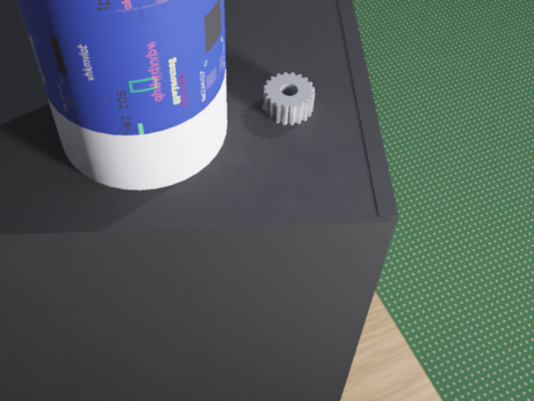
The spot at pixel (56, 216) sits 33.1 cm from the camera.
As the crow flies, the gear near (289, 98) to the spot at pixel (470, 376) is 159.5 cm.
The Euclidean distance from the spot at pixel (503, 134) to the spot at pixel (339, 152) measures 209.1 cm.
